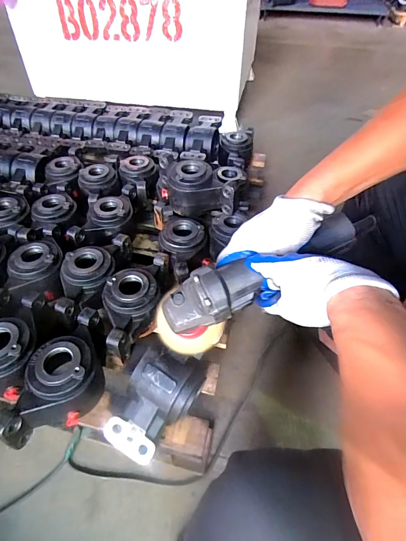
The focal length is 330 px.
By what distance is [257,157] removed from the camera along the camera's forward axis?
1.159 m

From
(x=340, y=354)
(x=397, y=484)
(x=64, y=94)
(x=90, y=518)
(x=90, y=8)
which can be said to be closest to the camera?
(x=397, y=484)

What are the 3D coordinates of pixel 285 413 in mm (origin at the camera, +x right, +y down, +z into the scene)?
(166, 286, 690)

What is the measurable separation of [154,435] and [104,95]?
1703 mm

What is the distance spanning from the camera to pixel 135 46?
1349mm

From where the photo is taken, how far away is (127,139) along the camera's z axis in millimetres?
1120

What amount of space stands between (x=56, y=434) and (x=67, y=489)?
0.093 meters

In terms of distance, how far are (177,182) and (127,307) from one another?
1.018 feet

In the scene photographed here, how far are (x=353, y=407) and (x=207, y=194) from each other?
602mm

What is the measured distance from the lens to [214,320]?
1.396 feet

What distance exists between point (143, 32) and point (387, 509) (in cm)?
158.7

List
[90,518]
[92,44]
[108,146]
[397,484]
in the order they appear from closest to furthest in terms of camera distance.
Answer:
1. [397,484]
2. [90,518]
3. [108,146]
4. [92,44]

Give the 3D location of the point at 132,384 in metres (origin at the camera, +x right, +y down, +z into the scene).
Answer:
(-0.110, 0.173, 0.513)

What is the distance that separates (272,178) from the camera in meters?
1.239

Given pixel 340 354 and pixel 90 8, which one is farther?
pixel 90 8

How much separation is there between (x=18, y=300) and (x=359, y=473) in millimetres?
646

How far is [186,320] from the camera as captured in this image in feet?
1.416

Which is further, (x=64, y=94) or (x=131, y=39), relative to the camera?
(x=64, y=94)

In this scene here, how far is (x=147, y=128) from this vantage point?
3.634ft

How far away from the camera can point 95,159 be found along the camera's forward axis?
1.156 metres

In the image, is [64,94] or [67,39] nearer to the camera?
[67,39]

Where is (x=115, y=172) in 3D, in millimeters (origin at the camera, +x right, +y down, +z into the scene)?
(-257, -289, 947)

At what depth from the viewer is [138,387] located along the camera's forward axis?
1.676 ft
